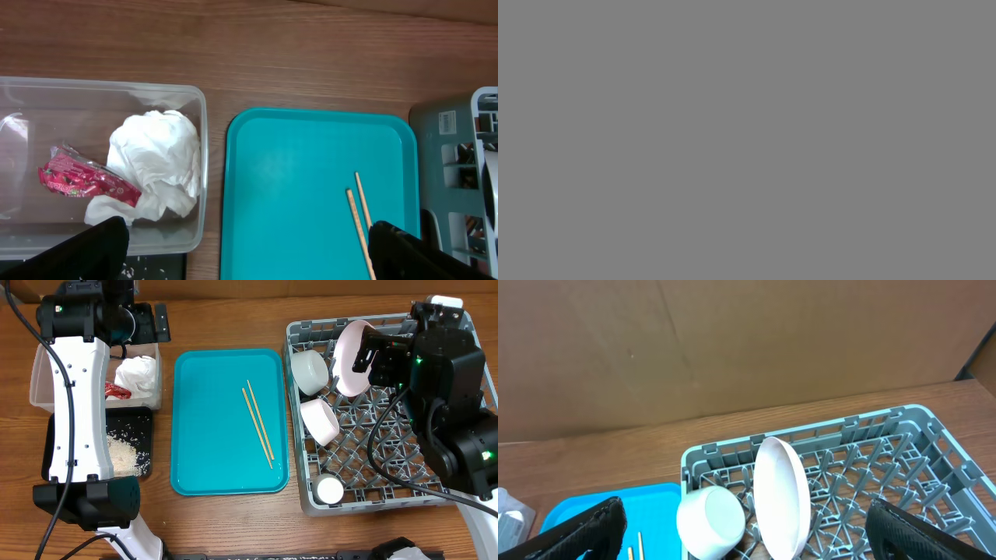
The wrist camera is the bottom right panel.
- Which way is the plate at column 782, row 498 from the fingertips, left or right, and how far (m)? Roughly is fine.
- right 0.06 meters
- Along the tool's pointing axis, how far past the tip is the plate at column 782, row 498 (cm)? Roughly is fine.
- approx. 25 centimeters
